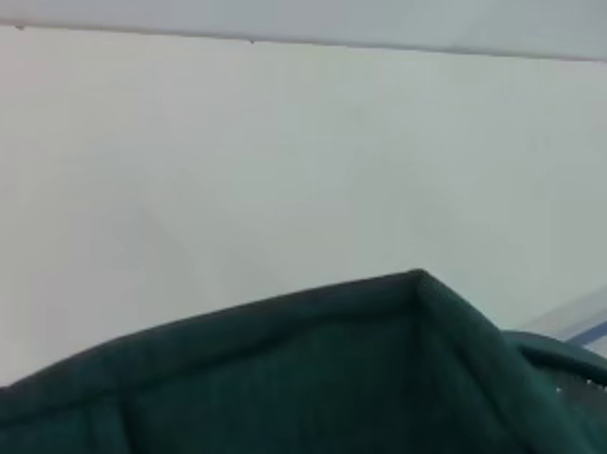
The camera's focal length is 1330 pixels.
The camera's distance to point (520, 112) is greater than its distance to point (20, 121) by 27.0 centimeters.
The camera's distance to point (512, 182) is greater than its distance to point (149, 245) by 21.2 centimeters.
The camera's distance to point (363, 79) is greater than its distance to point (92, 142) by 15.8 centimeters.
